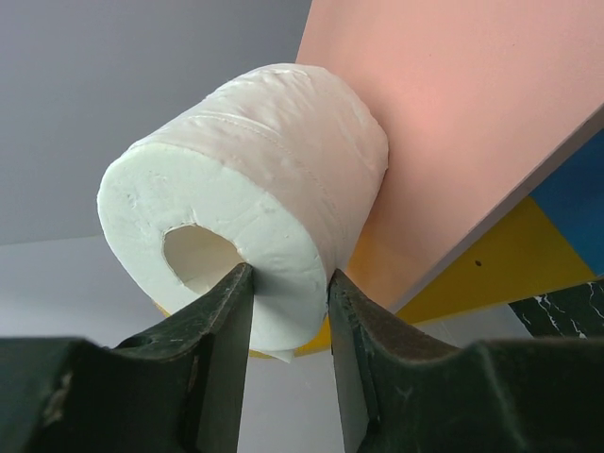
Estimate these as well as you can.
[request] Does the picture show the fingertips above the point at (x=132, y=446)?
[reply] Yes.
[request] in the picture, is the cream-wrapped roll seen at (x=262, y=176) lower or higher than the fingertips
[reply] In the picture, the cream-wrapped roll seen at (x=262, y=176) appears higher than the fingertips.
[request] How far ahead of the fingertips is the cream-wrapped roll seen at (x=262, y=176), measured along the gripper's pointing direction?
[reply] 0.7 centimeters from the fingertips.
